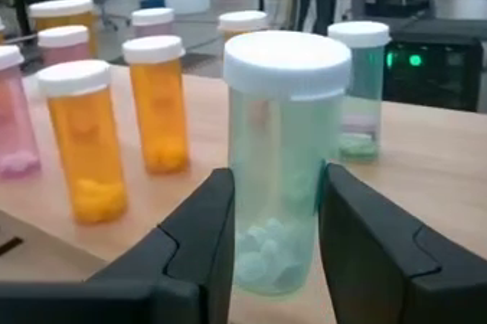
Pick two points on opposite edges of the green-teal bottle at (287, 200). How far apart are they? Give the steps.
Real size ~ 6.3 cm
Edge pixels: (287, 32), (287, 293)
Size in the image = 293 - 32 = 261 px
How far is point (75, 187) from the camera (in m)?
0.19
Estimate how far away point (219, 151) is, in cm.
24.2
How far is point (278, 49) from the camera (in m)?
0.10
